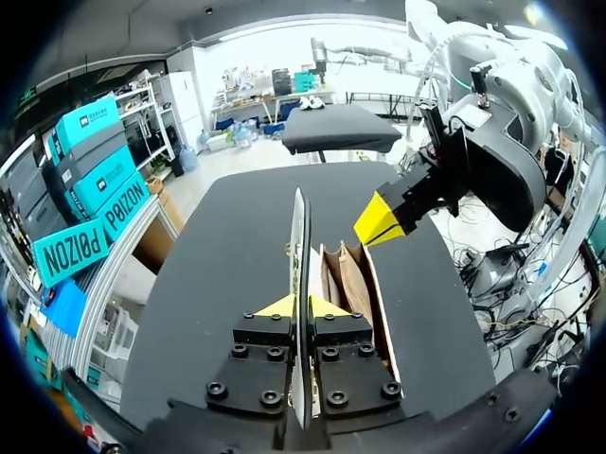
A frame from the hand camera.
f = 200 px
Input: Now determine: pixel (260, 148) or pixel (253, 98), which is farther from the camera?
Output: Pixel (253, 98)
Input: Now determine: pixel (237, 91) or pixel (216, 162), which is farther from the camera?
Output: Pixel (237, 91)
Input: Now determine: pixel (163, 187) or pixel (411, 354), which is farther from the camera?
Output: Pixel (163, 187)
